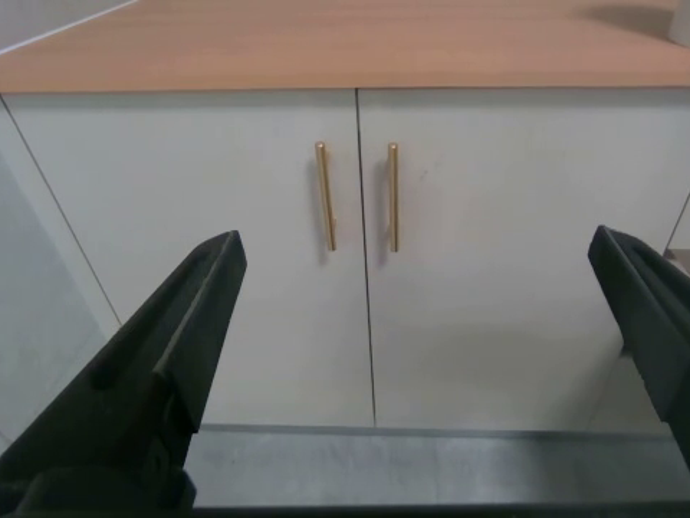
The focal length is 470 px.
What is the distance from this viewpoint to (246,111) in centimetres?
47.2

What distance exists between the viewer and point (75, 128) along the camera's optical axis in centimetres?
50.4

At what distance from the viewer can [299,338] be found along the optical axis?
0.69m

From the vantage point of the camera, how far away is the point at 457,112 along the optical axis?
452mm

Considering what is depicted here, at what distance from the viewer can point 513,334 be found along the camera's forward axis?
2.135 feet

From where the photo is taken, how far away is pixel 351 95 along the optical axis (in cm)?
45.2

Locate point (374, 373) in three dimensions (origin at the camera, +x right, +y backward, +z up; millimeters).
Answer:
(47, -736, -179)

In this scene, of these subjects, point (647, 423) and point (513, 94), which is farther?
point (647, 423)

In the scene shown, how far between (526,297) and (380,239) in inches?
8.43

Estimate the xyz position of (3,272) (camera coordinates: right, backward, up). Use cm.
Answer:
(-37.1, -54.5, -1.5)

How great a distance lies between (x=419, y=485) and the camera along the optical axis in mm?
859

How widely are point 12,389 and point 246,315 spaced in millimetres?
273

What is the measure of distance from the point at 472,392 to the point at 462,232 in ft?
1.08

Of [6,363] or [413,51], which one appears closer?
[413,51]

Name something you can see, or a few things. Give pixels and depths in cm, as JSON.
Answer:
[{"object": "cabinet doors", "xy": [502, 259], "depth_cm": 56.5}]

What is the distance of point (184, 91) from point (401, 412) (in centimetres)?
59.9

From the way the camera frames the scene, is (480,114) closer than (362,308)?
Yes

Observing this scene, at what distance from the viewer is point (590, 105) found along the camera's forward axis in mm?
433
